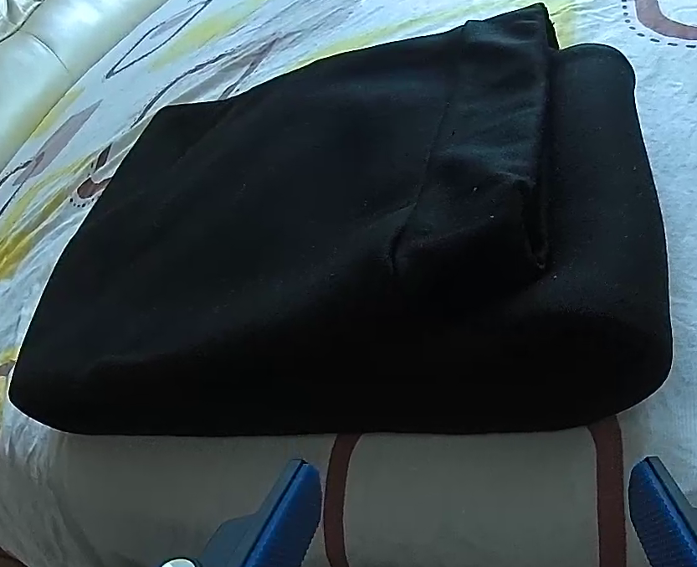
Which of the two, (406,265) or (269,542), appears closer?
(269,542)

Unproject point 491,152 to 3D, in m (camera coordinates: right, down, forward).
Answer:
(0.041, -0.039, 0.143)

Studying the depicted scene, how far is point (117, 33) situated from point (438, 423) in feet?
4.698

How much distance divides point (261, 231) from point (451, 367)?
0.310 feet

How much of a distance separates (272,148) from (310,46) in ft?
0.870

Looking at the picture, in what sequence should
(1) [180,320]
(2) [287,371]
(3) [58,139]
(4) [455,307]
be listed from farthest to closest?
(3) [58,139], (1) [180,320], (2) [287,371], (4) [455,307]

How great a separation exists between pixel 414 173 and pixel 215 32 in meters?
0.666

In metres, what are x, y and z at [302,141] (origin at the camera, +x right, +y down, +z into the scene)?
(-0.022, -0.060, 0.214)

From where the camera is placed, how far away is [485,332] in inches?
5.03

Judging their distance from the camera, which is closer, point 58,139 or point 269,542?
point 269,542

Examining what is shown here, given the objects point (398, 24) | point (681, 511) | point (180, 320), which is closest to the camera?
point (681, 511)

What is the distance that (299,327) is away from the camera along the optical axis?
0.499 feet

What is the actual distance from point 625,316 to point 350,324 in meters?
0.075

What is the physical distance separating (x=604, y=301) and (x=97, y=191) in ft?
1.619

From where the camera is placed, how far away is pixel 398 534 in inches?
5.39

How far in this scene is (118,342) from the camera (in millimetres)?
206

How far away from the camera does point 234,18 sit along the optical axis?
2.279 ft

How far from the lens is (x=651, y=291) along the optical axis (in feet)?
0.373

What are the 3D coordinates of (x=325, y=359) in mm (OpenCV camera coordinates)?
(-7, 22, 151)

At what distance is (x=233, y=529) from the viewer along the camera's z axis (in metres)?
0.089

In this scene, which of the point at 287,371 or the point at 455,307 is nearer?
the point at 455,307

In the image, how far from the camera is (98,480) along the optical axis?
0.211 m

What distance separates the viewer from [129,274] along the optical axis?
0.767 feet
